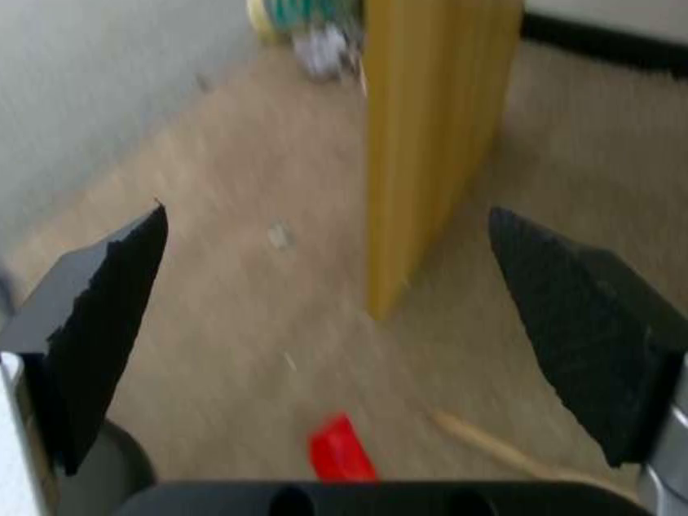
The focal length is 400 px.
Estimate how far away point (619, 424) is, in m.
0.08
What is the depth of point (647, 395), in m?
0.07
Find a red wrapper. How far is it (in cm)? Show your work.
Position in the image: (341, 446)
Edge pixels: (313, 469), (362, 444)
Size in the image = √((362 − 313)² + (469 − 444)²) = 55 px
Actual size ≈ 5.7 cm
Distance = focal length × actual size ÷ size in the image = 400 × 5.7 ÷ 55 = 41.5 cm
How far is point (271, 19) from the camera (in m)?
0.96
